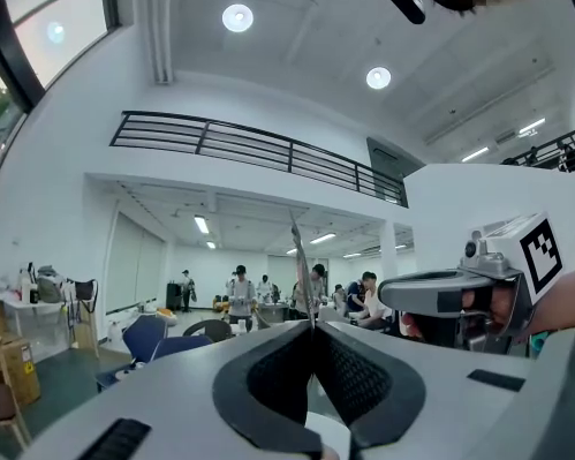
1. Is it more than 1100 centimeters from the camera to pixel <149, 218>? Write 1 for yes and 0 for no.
0
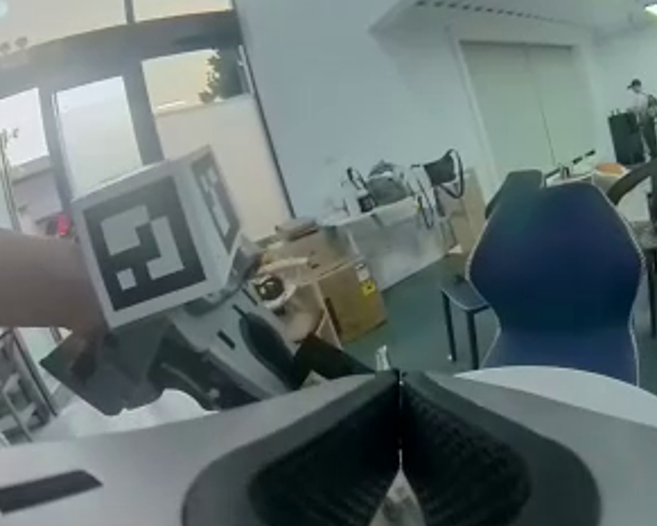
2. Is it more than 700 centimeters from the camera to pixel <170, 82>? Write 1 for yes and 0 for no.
0
